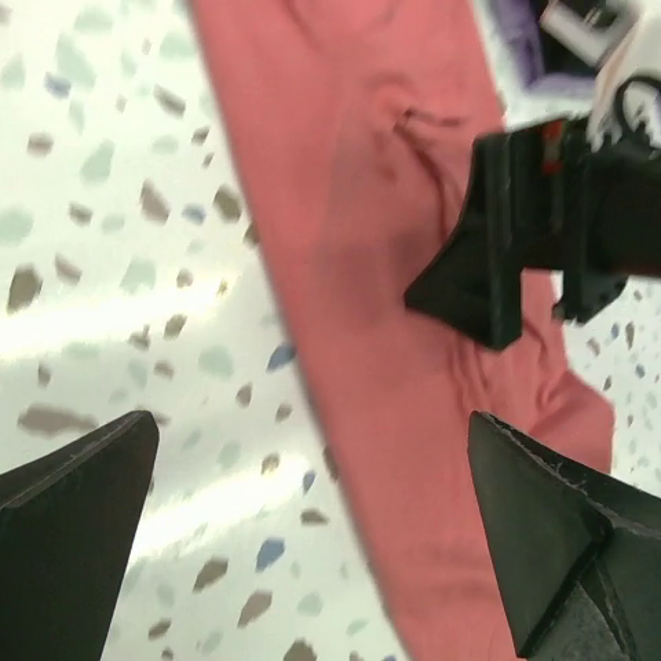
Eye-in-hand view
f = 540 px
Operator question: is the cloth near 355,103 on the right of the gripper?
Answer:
yes
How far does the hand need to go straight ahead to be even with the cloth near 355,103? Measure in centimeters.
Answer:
27.0 centimeters
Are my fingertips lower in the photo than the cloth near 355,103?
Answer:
yes
